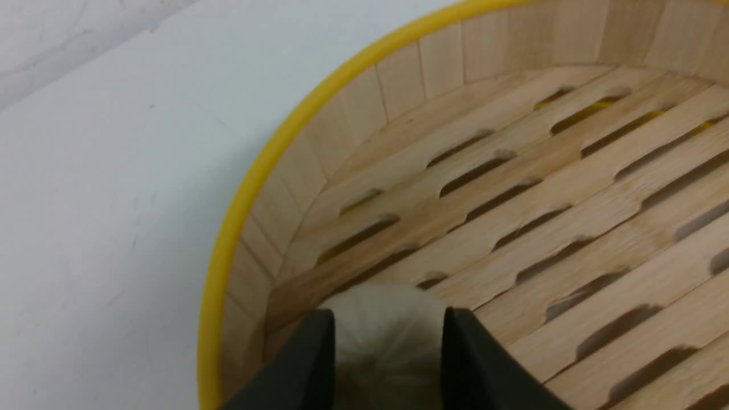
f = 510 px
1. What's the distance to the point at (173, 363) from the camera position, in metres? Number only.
0.214
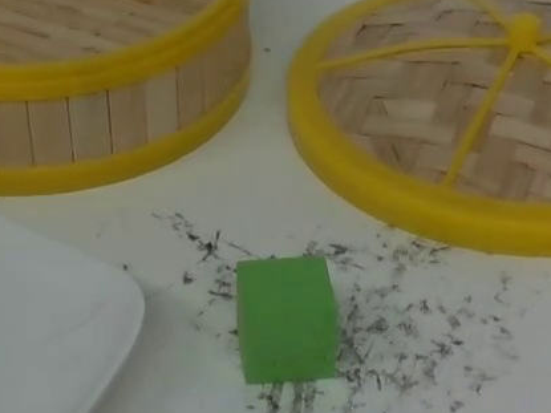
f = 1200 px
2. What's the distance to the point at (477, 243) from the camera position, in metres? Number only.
0.524
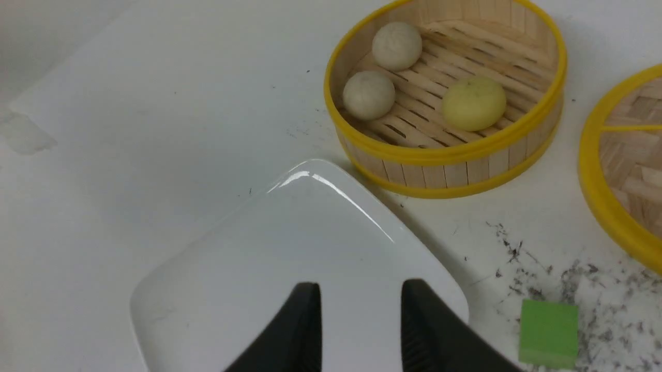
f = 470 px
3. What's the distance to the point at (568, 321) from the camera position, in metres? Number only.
0.308
